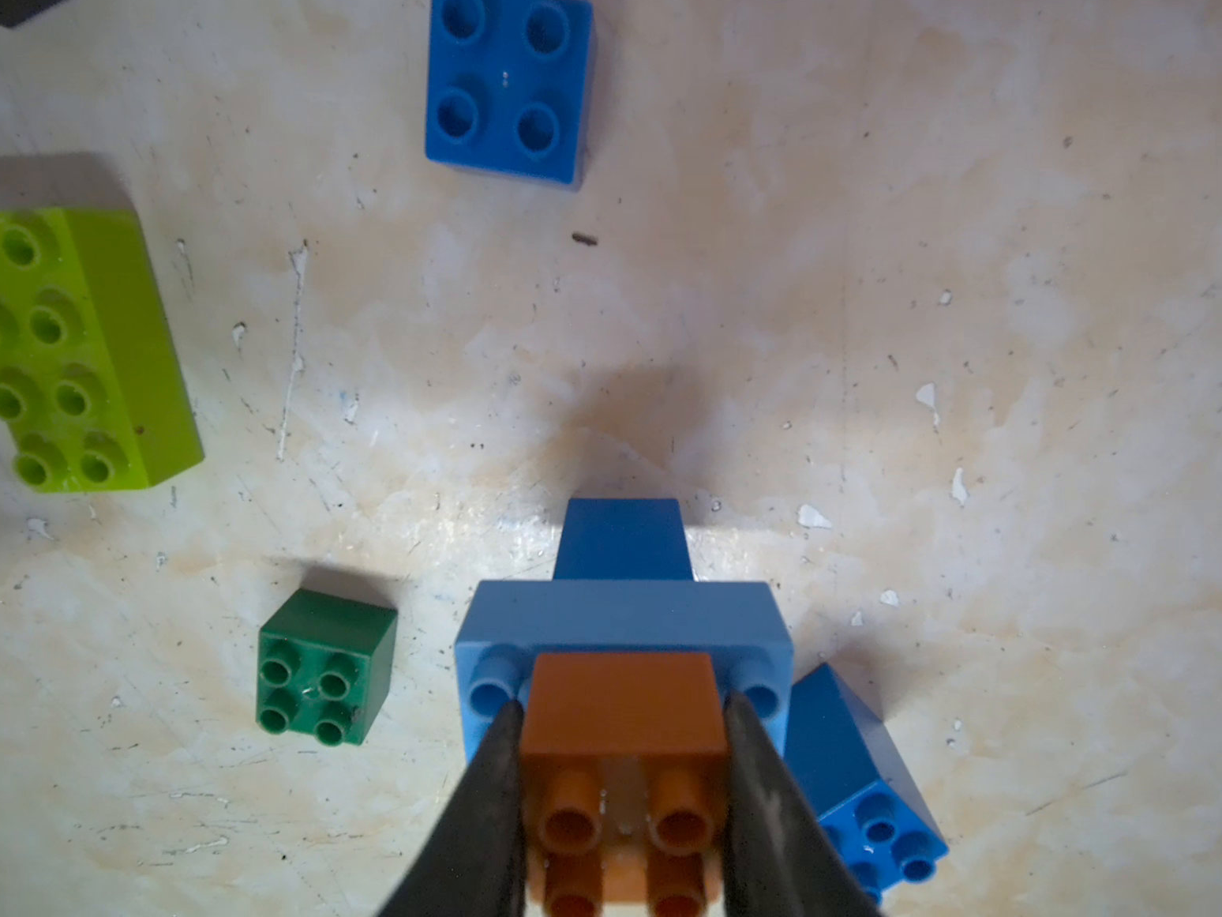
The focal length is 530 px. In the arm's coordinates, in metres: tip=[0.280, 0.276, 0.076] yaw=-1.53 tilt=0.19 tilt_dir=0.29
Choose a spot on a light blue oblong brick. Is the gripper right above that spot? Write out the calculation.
Light blue oblong brick: pixel (620, 618)
Spot straight below the gripper: (622, 728)
Offset right in the picture ≈ -0.001 m
Offset up in the picture ≈ 0.013 m
Picture right, in the arm's axes = (cos(yaw), sin(yaw)) = (cos(-1.53), sin(-1.53)) = (0.041, -0.999)
Picture up, in the arm's axes = (-sin(yaw), cos(yaw)) = (0.999, 0.041)
Move = offset right * picture right + offset up * picture up = -0.001 * (0.041, -0.999) + 0.013 * (0.999, 0.041) = (0.013, 0.002) m
New position = tip + move = (0.280, 0.276) + (0.013, 0.002) = (0.293, 0.278) m
Distance to move = sqrt(0.013^2 + 0.002^2) = 0.013 m
Lined up (within 0.02 m)? 0.013 < 0.02, so yes
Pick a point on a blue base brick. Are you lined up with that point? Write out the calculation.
Blue base brick: pixel (621, 539)
Spot straight below the gripper: (622, 728)
Offset right in the picture ≈ -0.003 m
Offset up in the picture ≈ 0.012 m
Picture right, in the arm's axes = (cos(yaw), sin(yaw)) = (cos(-1.53), sin(-1.53)) = (0.041, -0.999)
Picture up, in the arm's axes = (-sin(yaw), cos(yaw)) = (0.999, 0.041)
Move = offset right * picture right + offset up * picture up = -0.003 * (0.041, -0.999) + 0.012 * (0.999, 0.041) = (0.012, 0.003) m
New position = tip + move = (0.280, 0.276) + (0.012, 0.003) = (0.292, 0.279) m
Distance to move = sqrt(0.012^2 + 0.003^2) = 0.012 m
Lined up (within 0.02 m)? 0.012 < 0.02, so yes
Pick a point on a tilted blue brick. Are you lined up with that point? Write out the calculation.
Tilted blue brick: pixel (852, 757)
Spot straight below the gripper: (622, 728)
Offset right in the picture ≈ 0.059 m
Offset up in the picture ≈ -0.041 m
Picture right, in the arm's axes = (cos(yaw), sin(yaw)) = (cos(-1.53), sin(-1.53)) = (0.041, -0.999)
Picture up, in the arm's axes = (-sin(yaw), cos(yaw)) = (0.999, 0.041)
Move = offset right * picture right + offset up * picture up = 0.059 * (0.041, -0.999) + (-0.041) * (0.999, 0.041) = (-0.039, -0.061) m
New position = tip + move = (0.280, 0.276) + (-0.039, -0.061) = (0.241, 0.215) m
Distance to move = sqrt((-0.039)^2 + (-0.061)^2) = 0.072 m
Lined up (within 0.02 m)? 0.072 >= 0.02, so no
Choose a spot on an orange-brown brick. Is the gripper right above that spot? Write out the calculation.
Orange-brown brick: pixel (624, 690)
Spot straight below the gripper: (622, 728)
Offset right in the picture ≈ 0.000 m
Offset up in the picture ≈ 0.012 m
Picture right, in the arm's axes = (cos(yaw), sin(yaw)) = (cos(-1.53), sin(-1.53)) = (0.041, -0.999)
Picture up, in the arm's axes = (-sin(yaw), cos(yaw)) = (0.999, 0.041)
Move = offset right * picture right + offset up * picture up = 0.000 * (0.041, -0.999) + 0.012 * (0.999, 0.041) = (0.012, 0.000) m
New position = tip + move = (0.280, 0.276) + (0.012, 0.000) = (0.292, 0.276) m
Distance to move = sqrt(0.012^2 + 0.000^2) = 0.012 m
Lined up (within 0.02 m)? 0.012 < 0.02, so yes
